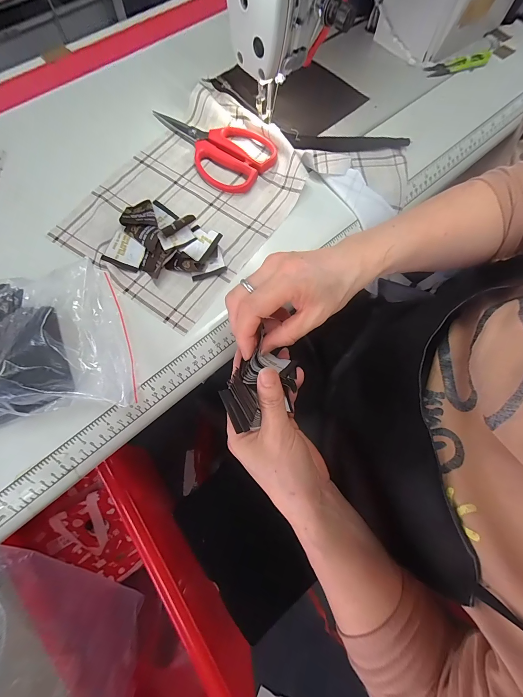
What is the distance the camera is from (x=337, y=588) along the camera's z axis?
0.220 m

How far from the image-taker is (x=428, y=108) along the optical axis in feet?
1.340

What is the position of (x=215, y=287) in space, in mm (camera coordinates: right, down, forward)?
(-50, -66, 312)

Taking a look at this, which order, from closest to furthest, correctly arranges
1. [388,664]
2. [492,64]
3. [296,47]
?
1. [388,664]
2. [296,47]
3. [492,64]

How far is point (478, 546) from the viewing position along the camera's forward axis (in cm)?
16.3

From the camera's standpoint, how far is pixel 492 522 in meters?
0.164

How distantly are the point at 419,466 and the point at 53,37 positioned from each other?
207.4 cm

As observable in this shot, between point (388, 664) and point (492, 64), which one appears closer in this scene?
point (388, 664)

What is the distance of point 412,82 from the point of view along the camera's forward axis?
0.430 metres

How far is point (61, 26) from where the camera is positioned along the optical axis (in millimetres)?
1263

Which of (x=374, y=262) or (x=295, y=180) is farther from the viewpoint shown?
(x=295, y=180)

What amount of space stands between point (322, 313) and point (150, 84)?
44.2cm

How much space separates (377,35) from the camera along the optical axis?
44.7 cm

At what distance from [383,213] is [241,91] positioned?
0.266 m

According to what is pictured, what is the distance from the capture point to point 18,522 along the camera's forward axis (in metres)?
0.256

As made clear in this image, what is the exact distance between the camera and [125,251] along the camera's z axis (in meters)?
0.313

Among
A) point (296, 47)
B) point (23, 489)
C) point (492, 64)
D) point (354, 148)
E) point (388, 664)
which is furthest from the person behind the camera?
point (492, 64)

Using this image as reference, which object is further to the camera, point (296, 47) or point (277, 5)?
point (296, 47)

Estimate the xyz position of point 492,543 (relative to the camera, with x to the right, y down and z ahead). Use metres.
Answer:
(0.127, 0.108, 0.160)

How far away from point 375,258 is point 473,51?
0.505 m

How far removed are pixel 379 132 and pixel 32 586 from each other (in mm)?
632

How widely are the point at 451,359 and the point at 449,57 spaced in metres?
0.517

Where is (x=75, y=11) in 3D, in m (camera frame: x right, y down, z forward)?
(-0.808, -1.467, 1.256)
